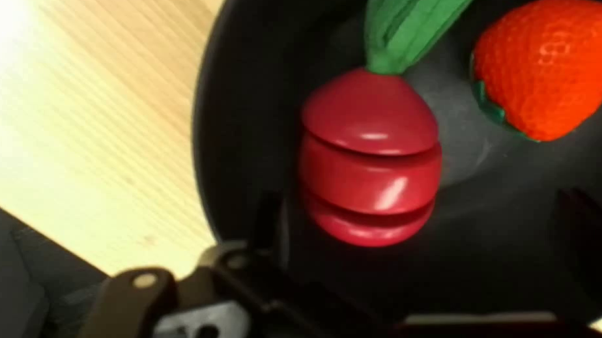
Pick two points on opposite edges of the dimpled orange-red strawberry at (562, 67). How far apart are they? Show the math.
Physical size ≈ 4.2 cm
Edges: (516, 8), (595, 110)
Apparent size = √((595 − 516)² + (110 − 8)²) = 129 px
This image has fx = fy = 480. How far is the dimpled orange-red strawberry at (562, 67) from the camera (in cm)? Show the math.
Depth = focal length × physical size ÷ apparent size = 480 × 4.2 ÷ 129 = 15.6 cm
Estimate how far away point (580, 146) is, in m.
0.194
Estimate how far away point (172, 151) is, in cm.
19.7
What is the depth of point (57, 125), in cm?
18.4
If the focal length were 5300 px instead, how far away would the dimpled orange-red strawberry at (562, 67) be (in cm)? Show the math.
Depth = focal length × physical size ÷ apparent size = 5300 × 4.2 ÷ 129 = 172.6 cm
